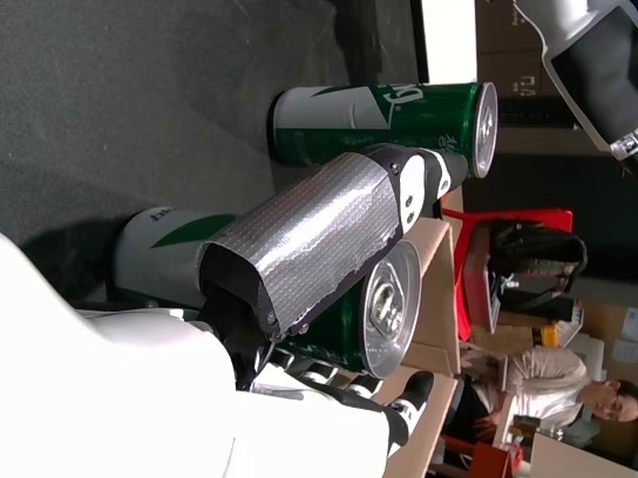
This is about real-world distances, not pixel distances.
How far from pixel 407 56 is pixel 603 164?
3.009 metres

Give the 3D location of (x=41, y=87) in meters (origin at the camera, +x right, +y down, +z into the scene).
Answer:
(-0.108, -0.059, 0.183)

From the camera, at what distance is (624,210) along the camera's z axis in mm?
2989

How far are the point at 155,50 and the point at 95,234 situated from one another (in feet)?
0.304

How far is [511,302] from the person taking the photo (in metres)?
1.981

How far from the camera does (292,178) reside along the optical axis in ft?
1.068

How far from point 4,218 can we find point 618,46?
1.081ft

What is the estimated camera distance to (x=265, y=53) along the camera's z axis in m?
0.289

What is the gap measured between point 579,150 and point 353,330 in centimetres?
325.6

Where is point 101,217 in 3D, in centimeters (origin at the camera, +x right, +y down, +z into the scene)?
(-9.8, -1.0, 20.9)

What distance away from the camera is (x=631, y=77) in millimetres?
274

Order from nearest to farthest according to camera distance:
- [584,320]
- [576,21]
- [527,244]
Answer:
[576,21]
[527,244]
[584,320]

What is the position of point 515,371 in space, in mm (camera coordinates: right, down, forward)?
(941, 638, 2152)

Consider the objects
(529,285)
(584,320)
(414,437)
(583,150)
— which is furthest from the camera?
(584,320)

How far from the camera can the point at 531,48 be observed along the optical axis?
2.529 meters

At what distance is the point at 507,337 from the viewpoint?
3.590m

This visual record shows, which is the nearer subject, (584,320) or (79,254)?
(79,254)

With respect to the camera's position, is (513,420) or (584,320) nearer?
(513,420)

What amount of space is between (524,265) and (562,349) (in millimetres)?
812

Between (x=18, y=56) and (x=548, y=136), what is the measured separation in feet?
10.701

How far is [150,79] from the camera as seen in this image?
223 millimetres

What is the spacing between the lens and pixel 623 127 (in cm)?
28.7
